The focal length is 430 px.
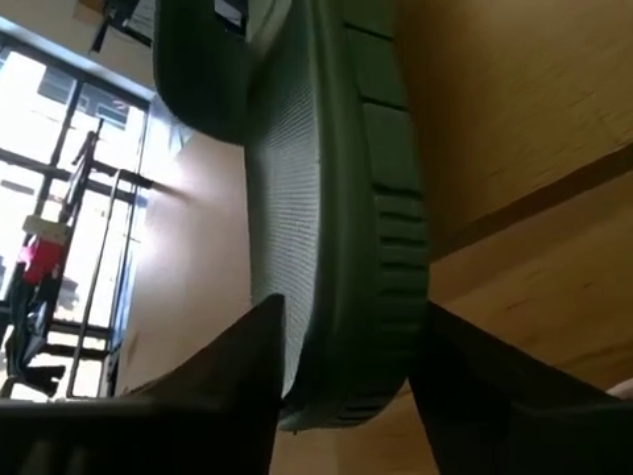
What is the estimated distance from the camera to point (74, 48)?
4.13m

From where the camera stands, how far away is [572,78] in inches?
4.45

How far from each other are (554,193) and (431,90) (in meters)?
0.06

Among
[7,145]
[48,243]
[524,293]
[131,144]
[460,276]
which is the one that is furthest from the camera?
[131,144]

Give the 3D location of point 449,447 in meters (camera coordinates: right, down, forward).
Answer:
(0.025, 0.039, 0.080)

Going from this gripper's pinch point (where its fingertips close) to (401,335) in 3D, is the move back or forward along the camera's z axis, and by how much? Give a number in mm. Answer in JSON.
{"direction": "back", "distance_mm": 25}

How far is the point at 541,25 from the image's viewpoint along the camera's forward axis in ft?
0.41

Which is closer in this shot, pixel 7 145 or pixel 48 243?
pixel 48 243

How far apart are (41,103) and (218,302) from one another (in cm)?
482.6

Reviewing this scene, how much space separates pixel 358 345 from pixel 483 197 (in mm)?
65

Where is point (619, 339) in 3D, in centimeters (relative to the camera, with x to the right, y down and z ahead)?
(15.2, 5.1, 21.6)

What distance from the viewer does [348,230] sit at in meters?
0.08

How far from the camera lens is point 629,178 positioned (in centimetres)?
23.7

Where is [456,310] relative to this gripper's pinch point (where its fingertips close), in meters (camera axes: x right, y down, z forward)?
(0.086, 0.031, 0.180)

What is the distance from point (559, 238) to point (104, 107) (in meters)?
4.96

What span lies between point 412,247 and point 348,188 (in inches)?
0.67

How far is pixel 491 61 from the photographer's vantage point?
136 millimetres

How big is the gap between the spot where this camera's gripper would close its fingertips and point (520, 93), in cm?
8.0

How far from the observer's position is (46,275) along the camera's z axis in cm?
226.8

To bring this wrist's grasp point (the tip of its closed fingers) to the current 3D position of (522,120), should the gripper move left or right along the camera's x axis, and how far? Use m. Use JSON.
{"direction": "right", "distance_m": 0.049}

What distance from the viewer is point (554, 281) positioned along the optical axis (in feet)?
0.81

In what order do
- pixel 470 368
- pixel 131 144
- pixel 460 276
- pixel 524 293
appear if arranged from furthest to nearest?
pixel 131 144, pixel 460 276, pixel 524 293, pixel 470 368

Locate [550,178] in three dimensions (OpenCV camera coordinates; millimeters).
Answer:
(60, -15, 109)

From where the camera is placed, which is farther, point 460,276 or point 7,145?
point 7,145

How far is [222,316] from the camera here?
22.4 centimetres

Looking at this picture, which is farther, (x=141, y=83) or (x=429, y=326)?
(x=141, y=83)

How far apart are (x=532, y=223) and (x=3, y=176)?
4.45 meters
